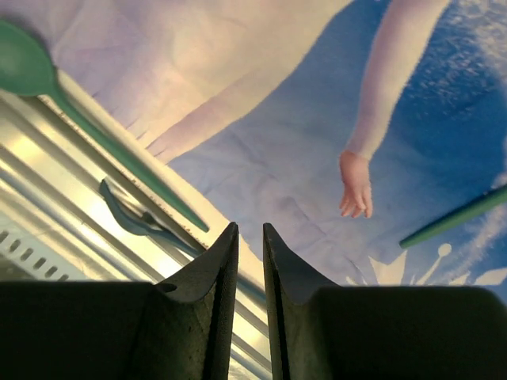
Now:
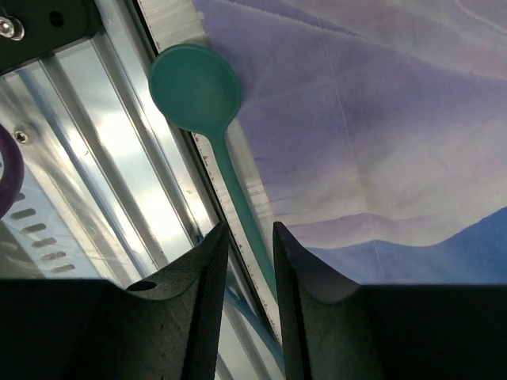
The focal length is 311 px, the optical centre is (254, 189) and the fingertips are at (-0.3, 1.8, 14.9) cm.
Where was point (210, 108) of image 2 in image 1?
[35, 72]
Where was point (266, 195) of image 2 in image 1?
[119, 123]
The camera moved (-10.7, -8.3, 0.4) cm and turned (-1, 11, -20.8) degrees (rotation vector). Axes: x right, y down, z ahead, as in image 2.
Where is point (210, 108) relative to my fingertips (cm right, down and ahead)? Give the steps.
Match in image 1: (35, 72)
Lens distortion: small
Corrected for the turn = (35, 72) rotated by (1, -11, 20.8) degrees = (1, -48)
Disparity in x = 1 - 210 = -209 px
Pixels from centre = 1 - 254 = -253 px
Depth = (focal length * move right - pixels from centre * move ahead) / disparity = (311 * (-10.7) - (-253) * 0.4) / (-209) = (-3327.7 - (-101.2)) / (-209) = -3226.5 / (-209) = 15.4 cm
Right of the camera = (x - centre x) * depth / focal length = (210 - 254) * 15.4 / 311 = -2.2 cm
Down from the camera = (y - centre y) * depth / focal length = (108 - 189) * 15.4 / 311 = -4.0 cm
From the fingertips = (right, down, depth) - fingertips = (-2.2, -4.0, 15.4) - (-0.3, 1.8, 14.9) = (-1.9, -5.8, 0.5) cm
Between the fingers? no
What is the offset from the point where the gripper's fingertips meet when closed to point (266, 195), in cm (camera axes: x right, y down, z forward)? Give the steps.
Match in image 1: (119, 123)
Lens distortion: small
Corrected for the turn = (119, 123) rotated by (1, -11, 20.8) degrees = (80, 50)
Disparity in x = 80 - 266 = -186 px
Pixels from centre = 80 - 254 = -174 px
Depth = (focal length * move right - pixels from centre * move ahead) / disparity = (311 * (-10.7) - (-174) * 0.4) / (-186) = (-3327.7 - (-69.6)) / (-186) = -3258.1 / (-186) = 17.5 cm
Right of the camera = (x - centre x) * depth / focal length = (266 - 254) * 17.5 / 311 = 0.7 cm
Down from the camera = (y - centre y) * depth / focal length = (195 - 189) * 17.5 / 311 = 0.3 cm
From the fingertips = (right, down, depth) - fingertips = (0.7, 0.3, 17.5) - (-0.3, 1.8, 14.9) = (1.0, -1.5, 2.6) cm
Between the fingers? no
